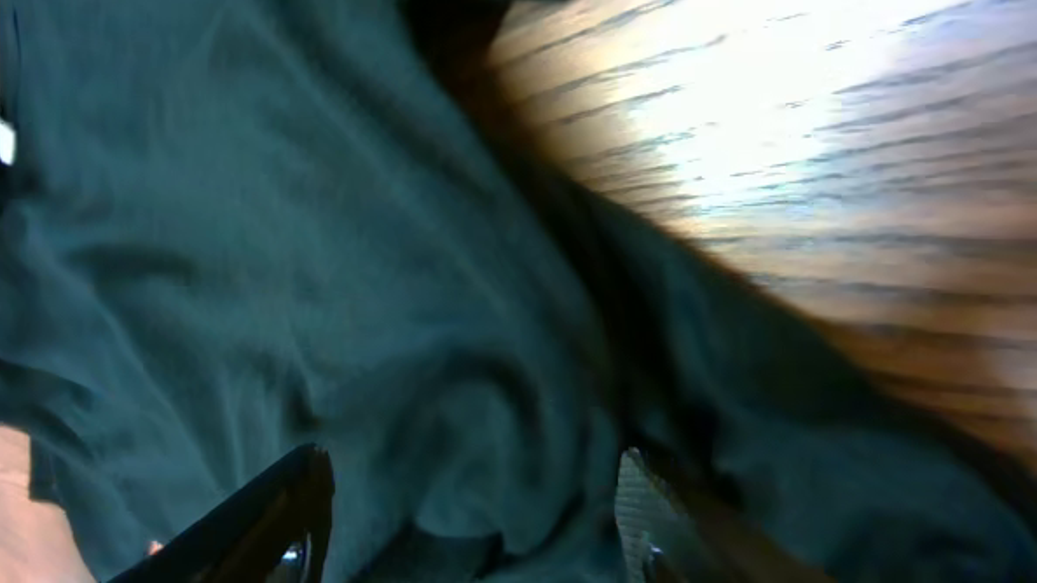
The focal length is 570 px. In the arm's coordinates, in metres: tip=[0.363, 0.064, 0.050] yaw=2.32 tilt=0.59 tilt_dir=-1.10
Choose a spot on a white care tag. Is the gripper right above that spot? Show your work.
White care tag: at (2, 130)
Where the gripper would land: (585, 368)
Offset right in the image ≈ -0.364 m
Offset up in the image ≈ 0.045 m
Image right, in the arm's axes = (cos(yaw), sin(yaw)) = (cos(2.32), sin(2.32)) = (-0.681, 0.732)
Image up, in the arm's axes = (-sin(yaw), cos(yaw)) = (-0.732, -0.681)
Move = offset right · image right + offset up · image up = -0.364 · (-0.681, 0.732) + 0.045 · (-0.732, -0.681) = (0.215, -0.297) m
Goal = tip + move = (0.363, 0.064) + (0.215, -0.297) = (0.578, -0.233) m
Length of the move = √(0.215² + (-0.297)²) = 0.367 m
Lined up (within 0.02 m)? 0.367 ≥ 0.02, so no
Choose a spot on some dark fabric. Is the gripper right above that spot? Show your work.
Dark fabric: at (287, 276)
Where the gripper would land: (585, 368)
Offset right in the image ≈ -0.116 m
Offset up in the image ≈ 0.000 m
Image right, in the arm's axes = (cos(yaw), sin(yaw)) = (cos(2.32), sin(2.32)) = (-0.681, 0.732)
Image up, in the arm's axes = (-sin(yaw), cos(yaw)) = (-0.732, -0.681)
Move = offset right · image right + offset up · image up = -0.116 · (-0.681, 0.732) + 0.000 · (-0.732, -0.681) = (0.079, -0.085) m
Goal = tip + move = (0.363, 0.064) + (0.079, -0.085) = (0.442, -0.021) m
Length of the move = √(0.079² + (-0.085)²) = 0.116 m
Lined up (within 0.02 m)? 0.116 ≥ 0.02, so no
